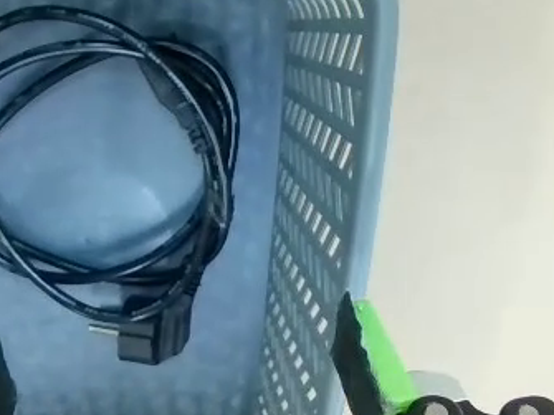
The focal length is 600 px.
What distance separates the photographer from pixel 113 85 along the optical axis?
0.955ft

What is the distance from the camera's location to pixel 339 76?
0.715 ft

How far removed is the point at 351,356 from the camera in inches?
5.36

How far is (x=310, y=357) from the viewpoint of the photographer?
25.6 centimetres

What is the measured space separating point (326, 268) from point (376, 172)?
52 millimetres

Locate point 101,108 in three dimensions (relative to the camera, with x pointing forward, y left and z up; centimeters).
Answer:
(29.4, 8.9, 5.1)

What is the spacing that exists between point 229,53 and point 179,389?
20.2 cm

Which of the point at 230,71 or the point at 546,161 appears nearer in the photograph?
the point at 230,71

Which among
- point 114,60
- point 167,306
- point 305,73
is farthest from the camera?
point 167,306

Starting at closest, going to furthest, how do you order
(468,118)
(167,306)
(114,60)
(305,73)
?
(305,73)
(114,60)
(167,306)
(468,118)

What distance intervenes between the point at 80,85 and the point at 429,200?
8.09 inches

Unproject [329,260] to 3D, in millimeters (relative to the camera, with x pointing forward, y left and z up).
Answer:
(233, -21, -21)

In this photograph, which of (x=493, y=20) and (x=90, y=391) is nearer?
(x=493, y=20)

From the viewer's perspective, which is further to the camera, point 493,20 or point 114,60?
point 493,20

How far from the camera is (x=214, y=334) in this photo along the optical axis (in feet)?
1.141

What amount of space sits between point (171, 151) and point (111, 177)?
0.114ft

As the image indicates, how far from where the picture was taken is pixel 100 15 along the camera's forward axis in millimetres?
255

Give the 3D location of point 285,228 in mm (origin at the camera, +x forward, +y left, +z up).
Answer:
(303, -4, -11)

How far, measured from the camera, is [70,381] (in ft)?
1.126

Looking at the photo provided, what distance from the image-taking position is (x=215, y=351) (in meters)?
0.351

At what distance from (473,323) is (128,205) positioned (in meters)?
0.236

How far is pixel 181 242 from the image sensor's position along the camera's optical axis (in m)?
0.316

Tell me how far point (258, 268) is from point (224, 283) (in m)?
0.021
